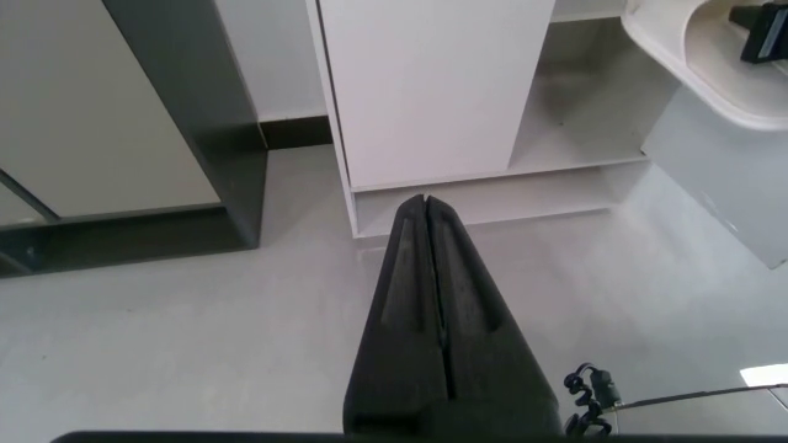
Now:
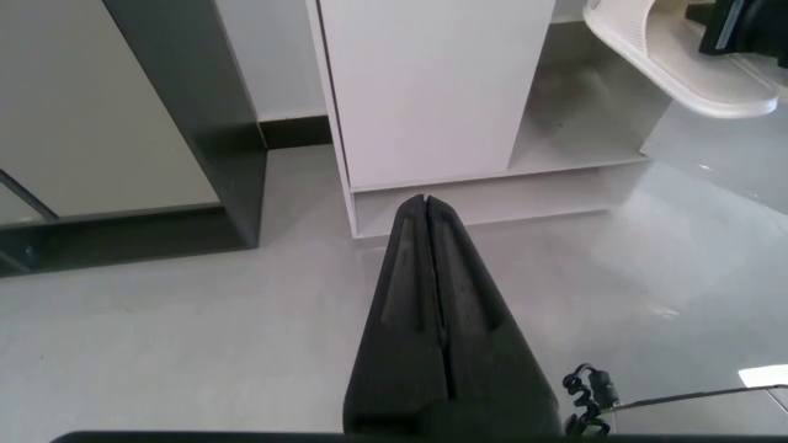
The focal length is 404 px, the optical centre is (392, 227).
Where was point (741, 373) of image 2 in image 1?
[743, 372]
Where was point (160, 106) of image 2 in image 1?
[160, 107]
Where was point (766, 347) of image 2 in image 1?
[768, 347]
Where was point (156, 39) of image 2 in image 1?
[156, 40]
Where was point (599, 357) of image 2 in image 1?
[599, 357]
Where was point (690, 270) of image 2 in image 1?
[691, 269]
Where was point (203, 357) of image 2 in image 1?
[204, 357]
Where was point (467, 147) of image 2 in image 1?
[467, 146]
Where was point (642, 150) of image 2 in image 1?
[642, 149]
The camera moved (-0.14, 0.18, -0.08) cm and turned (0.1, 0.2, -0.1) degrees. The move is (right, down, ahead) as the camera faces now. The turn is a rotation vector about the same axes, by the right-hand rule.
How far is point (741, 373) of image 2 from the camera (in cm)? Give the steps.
Same point in image 1: (743, 372)
Lens distortion: small
Without the rotation = (743, 372) rotated by (-0.1, -0.2, 0.1) degrees = (740, 373)
Disparity in x = 740 − 741 = -1 px, too small to triangulate
Estimated depth ≈ 61.4 cm
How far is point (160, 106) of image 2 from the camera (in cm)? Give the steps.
Same point in image 1: (160, 107)
Lens distortion: small
Without the rotation = (160, 107) rotated by (-0.1, -0.2, 0.1) degrees = (158, 107)
Disparity in x = 158 − 160 = -2 px, too small to triangulate
Estimated depth ≈ 47.8 cm
